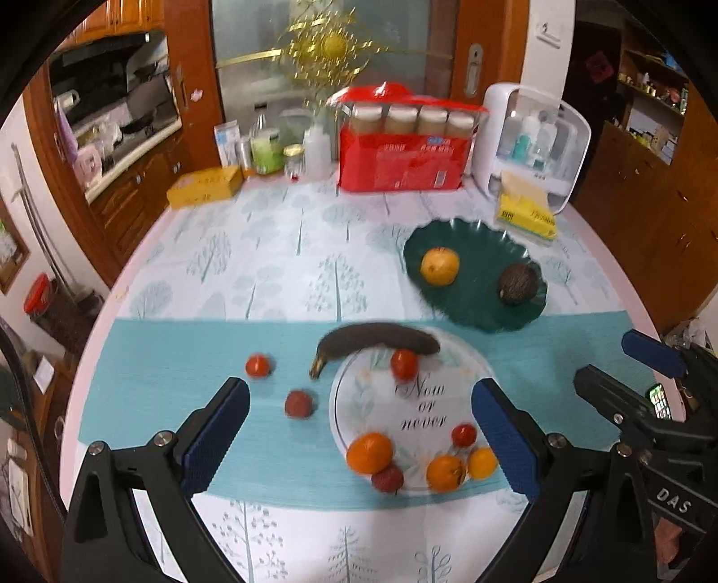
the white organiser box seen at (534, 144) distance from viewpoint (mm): 481
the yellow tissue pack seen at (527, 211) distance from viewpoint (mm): 453
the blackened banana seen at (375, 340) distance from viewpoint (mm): 312
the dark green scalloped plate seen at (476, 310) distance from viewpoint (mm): 363
